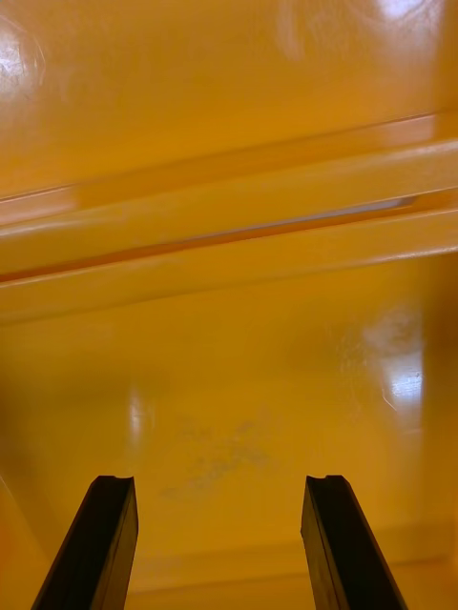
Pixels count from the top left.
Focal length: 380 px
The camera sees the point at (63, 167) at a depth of 6.7 inches.
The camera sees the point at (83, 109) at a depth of 6.3 inches.
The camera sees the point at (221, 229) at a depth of 4.7 inches.
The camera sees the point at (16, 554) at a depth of 9.9 inches.
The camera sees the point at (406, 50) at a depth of 6.1 inches.
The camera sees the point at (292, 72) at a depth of 6.2 inches.
